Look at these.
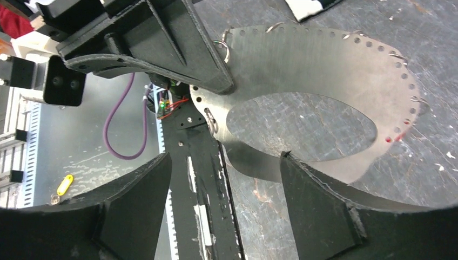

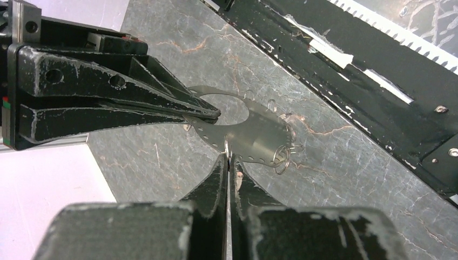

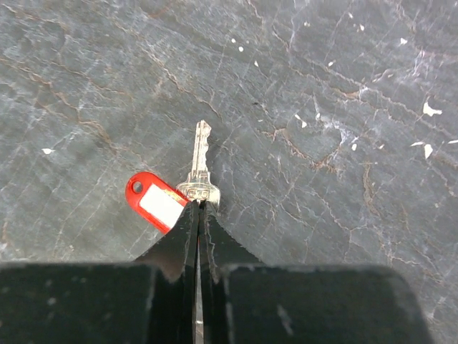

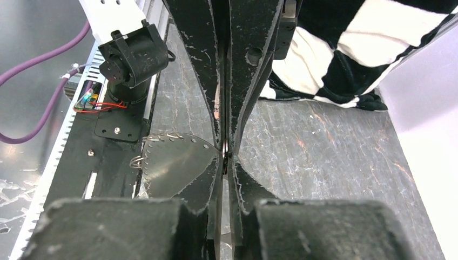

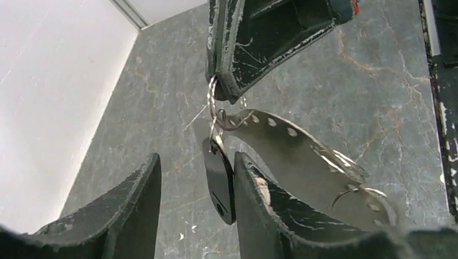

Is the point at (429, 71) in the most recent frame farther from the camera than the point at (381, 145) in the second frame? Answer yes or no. yes
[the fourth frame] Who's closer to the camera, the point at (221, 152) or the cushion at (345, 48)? the point at (221, 152)
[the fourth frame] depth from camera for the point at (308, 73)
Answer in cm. 52.9 centimetres
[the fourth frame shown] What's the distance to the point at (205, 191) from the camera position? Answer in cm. 8.5 centimetres
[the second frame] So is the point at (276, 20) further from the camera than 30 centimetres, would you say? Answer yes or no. yes
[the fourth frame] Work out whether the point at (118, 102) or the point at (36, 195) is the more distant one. the point at (118, 102)
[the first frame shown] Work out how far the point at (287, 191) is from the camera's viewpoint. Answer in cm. 13.2 centimetres
